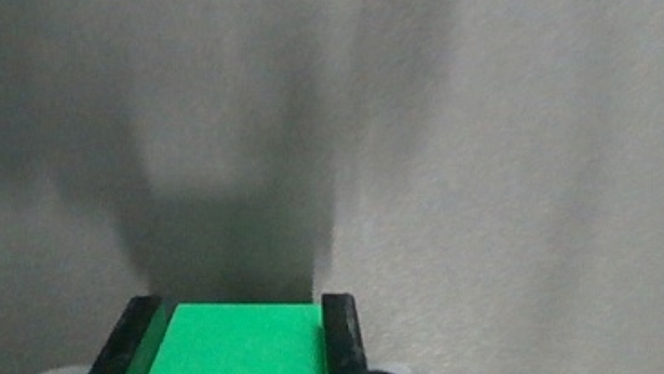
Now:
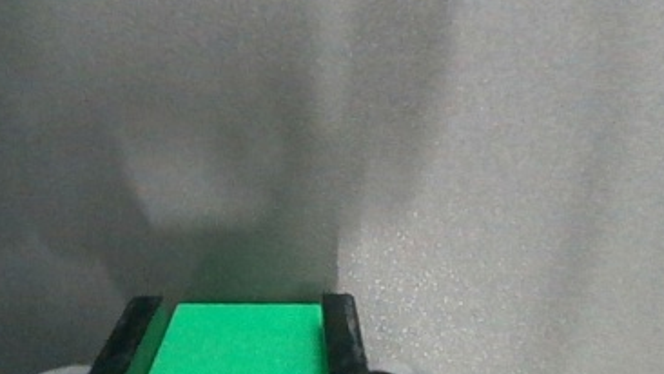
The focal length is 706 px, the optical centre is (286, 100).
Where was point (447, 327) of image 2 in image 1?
[443, 319]
